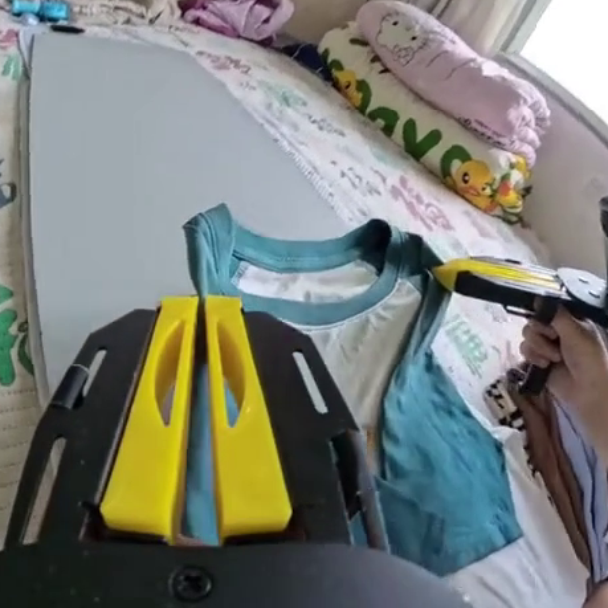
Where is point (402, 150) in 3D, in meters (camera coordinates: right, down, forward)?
(0.444, -0.641, 1.521)

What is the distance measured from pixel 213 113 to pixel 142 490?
3.075ft

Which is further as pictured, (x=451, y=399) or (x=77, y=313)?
(x=451, y=399)

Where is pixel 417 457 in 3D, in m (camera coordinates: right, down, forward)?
(0.148, 0.187, 0.441)

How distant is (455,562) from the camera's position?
37.5 centimetres

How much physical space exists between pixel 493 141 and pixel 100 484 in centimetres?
170.2

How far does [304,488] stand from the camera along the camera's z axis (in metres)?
0.07

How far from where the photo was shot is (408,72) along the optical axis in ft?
5.00

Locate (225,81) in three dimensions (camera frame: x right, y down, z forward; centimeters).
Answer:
(-22.5, -74.2, 109.0)

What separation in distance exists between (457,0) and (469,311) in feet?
7.15

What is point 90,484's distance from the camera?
2.31 inches

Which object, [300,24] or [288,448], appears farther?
[300,24]

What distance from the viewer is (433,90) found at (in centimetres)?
146.1

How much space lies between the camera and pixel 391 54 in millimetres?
1559

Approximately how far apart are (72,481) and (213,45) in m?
1.77

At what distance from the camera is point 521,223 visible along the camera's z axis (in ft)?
6.29

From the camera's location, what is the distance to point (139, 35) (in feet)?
3.54

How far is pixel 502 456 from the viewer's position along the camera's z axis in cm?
52.7

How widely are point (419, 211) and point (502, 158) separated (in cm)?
67.0

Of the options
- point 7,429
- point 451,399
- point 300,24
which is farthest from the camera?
point 300,24

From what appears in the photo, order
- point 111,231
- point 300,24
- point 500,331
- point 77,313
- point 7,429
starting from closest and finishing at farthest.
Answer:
point 7,429 → point 77,313 → point 111,231 → point 500,331 → point 300,24

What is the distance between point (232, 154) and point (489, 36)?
2.04 m

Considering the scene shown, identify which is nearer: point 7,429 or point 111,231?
point 7,429
